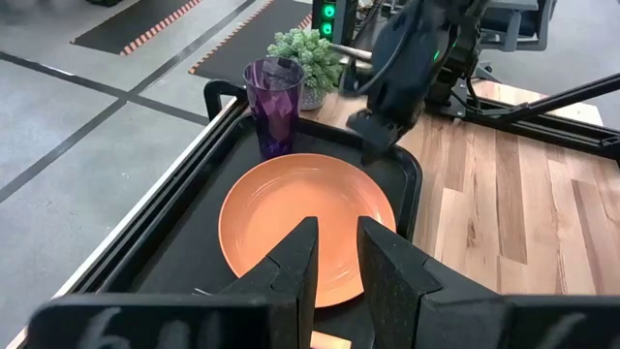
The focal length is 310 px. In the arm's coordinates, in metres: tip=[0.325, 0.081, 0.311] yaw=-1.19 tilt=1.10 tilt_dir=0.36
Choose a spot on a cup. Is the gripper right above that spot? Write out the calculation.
Cup: pixel (274, 76)
Going straight down, the gripper lands: below the image
Offset right in the image ≈ -0.065 m
Offset up in the image ≈ 0.403 m
Image right, in the arm's axes = (cos(yaw), sin(yaw)) = (cos(-1.19), sin(-1.19)) = (0.372, -0.928)
Image up, in the arm's axes = (-sin(yaw), cos(yaw)) = (0.928, 0.372)
Move = offset right × image right + offset up × image up = -0.065 × (0.372, -0.928) + 0.403 × (0.928, 0.372) = (0.350, 0.210) m
Goal = tip + move = (0.325, 0.081) + (0.350, 0.210) = (0.675, 0.291) m
Length of the move = √(0.350² + 0.210²) = 0.408 m
Lined up (within 0.02 m)? 0.408 ≥ 0.02, so no
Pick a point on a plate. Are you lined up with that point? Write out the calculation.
Plate: pixel (300, 185)
Going straight down, the gripper lands: below the image
Offset right in the image ≈ -0.019 m
Offset up in the image ≈ 0.286 m
Image right, in the arm's axes = (cos(yaw), sin(yaw)) = (cos(-1.19), sin(-1.19)) = (0.372, -0.928)
Image up, in the arm's axes = (-sin(yaw), cos(yaw)) = (0.928, 0.372)
Move = offset right × image right + offset up × image up = -0.019 × (0.372, -0.928) + 0.286 × (0.928, 0.372) = (0.258, 0.124) m
Goal = tip + move = (0.325, 0.081) + (0.258, 0.124) = (0.583, 0.205) m
Length of the move = √(0.258² + 0.124²) = 0.286 m
Lined up (within 0.02 m)? 0.286 ≥ 0.02, so no
